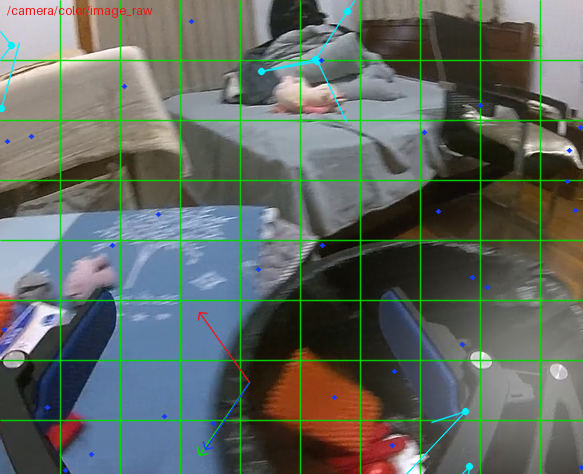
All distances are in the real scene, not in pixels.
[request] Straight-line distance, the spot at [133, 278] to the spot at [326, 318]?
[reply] 22.7 cm
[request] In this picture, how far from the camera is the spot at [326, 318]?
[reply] 33.3 cm
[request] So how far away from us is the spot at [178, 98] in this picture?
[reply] 210.4 cm
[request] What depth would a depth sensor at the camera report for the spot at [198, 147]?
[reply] 148.1 cm
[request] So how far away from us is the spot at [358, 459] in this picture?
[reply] 27.9 cm
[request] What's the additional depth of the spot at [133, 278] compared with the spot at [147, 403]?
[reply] 13.6 cm
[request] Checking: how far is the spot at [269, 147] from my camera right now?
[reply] 95.8 cm
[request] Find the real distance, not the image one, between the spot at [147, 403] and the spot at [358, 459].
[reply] 22.1 cm
